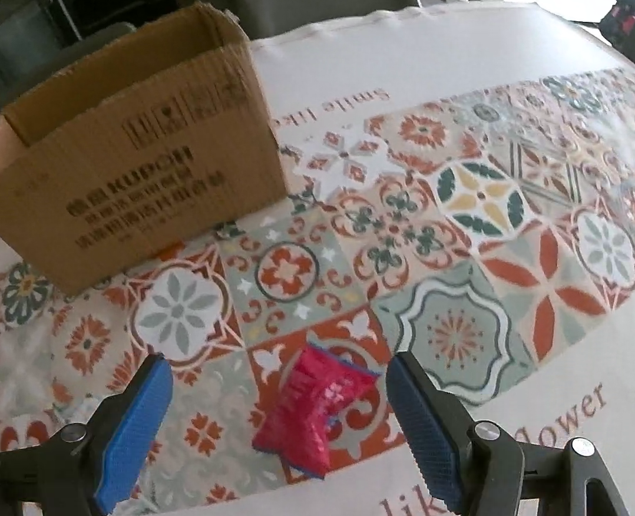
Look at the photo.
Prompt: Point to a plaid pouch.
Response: No plaid pouch in this image.

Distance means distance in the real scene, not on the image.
Prompt: What's the straight distance from pixel (30, 305) over to pixel (102, 483)?
Response: About 346 mm.

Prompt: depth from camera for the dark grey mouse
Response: Dark grey mouse not visible.

Prompt: Locate the pink pouch with one point.
Response: (311, 414)

Prompt: Which is nearer in depth, pixel (109, 284) or pixel (506, 369)?
Response: Pixel (506, 369).

